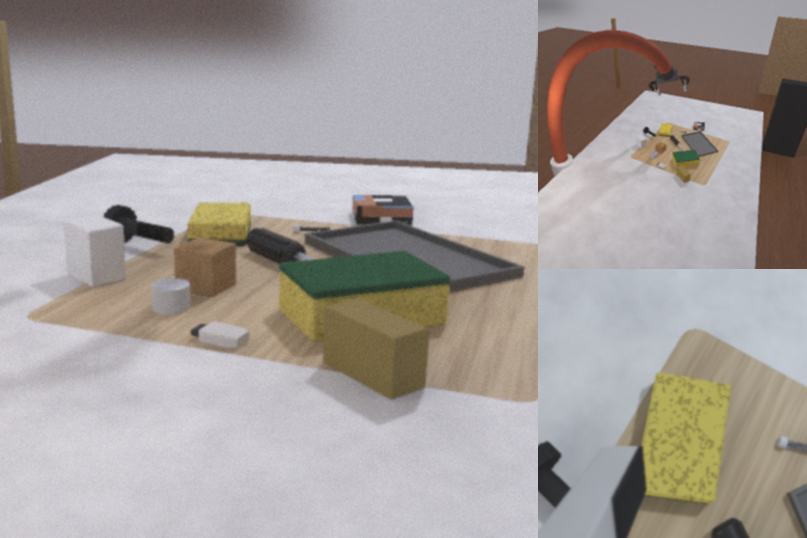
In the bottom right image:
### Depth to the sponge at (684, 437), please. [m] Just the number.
0.360

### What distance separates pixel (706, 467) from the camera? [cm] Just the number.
35.6

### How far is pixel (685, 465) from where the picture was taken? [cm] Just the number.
35.6

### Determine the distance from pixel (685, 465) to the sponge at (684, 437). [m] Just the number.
0.020

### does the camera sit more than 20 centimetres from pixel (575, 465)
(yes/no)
yes

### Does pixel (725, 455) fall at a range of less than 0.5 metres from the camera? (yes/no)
yes

